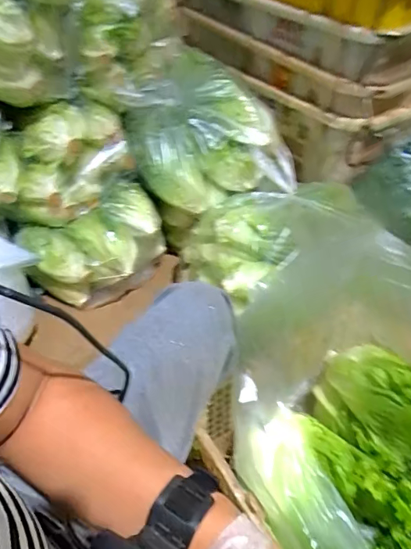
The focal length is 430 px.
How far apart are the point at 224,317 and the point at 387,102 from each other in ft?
2.472

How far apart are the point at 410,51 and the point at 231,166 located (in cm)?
42.0

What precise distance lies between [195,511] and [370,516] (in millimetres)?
354

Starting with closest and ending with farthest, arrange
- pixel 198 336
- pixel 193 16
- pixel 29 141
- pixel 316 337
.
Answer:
pixel 198 336
pixel 316 337
pixel 29 141
pixel 193 16

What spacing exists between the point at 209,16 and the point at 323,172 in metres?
0.460

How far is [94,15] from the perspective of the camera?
84.2cm

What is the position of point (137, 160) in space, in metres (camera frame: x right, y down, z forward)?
(-0.155, -0.261, 0.999)

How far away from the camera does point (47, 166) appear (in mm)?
891

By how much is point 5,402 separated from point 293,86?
956 millimetres

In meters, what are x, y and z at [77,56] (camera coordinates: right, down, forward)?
(-0.257, -0.438, 0.874)

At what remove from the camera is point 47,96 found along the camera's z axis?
829 mm

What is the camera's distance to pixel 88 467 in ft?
1.078

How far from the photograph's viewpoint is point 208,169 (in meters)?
0.964

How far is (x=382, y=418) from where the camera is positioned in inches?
23.30

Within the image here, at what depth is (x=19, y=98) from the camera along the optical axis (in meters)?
0.813

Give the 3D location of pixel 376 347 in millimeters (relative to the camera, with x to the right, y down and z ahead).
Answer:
(264, 113, 670)

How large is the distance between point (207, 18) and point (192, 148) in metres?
0.345

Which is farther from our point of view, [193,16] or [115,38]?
[193,16]

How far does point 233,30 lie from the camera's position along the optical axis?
3.313 feet

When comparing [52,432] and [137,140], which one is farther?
[137,140]

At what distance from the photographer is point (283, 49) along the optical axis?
0.982 metres

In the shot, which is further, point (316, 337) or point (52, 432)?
point (316, 337)

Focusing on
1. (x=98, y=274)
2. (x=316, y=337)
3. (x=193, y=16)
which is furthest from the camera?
(x=193, y=16)
